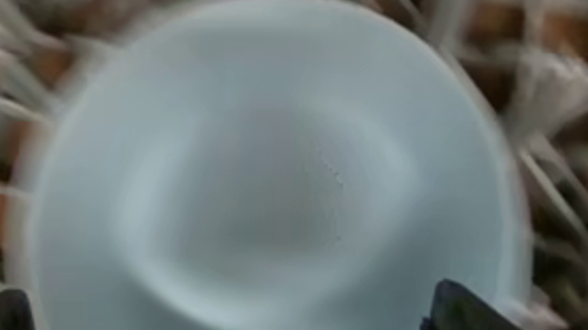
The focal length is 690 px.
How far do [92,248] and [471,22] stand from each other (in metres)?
0.195

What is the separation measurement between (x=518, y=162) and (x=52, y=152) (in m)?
0.186

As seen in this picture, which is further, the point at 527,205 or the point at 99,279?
the point at 527,205

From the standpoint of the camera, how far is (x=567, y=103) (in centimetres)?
28.9

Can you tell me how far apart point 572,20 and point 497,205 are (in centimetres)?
16.0

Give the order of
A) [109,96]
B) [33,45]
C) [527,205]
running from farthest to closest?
[33,45]
[527,205]
[109,96]

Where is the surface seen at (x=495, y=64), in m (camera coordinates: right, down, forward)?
(0.084, -0.043, 0.299)

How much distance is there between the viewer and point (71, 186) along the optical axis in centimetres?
19.1

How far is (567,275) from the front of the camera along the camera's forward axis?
27.8 centimetres

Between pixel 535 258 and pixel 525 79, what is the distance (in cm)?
7.2

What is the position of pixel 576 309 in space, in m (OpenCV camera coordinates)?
(0.102, 0.052, 0.273)

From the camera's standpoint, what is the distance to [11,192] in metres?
0.302

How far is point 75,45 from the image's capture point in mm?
319

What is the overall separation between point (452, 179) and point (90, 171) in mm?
100

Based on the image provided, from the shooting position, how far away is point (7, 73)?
1.038ft

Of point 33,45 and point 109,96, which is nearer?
point 109,96

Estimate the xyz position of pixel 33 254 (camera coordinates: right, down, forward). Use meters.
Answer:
(-0.070, 0.024, 0.183)

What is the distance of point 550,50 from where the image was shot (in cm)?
30.1

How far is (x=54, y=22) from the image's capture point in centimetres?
32.4

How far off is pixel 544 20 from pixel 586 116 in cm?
4.6

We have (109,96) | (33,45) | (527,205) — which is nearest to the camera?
(109,96)

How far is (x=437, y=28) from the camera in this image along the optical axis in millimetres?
301
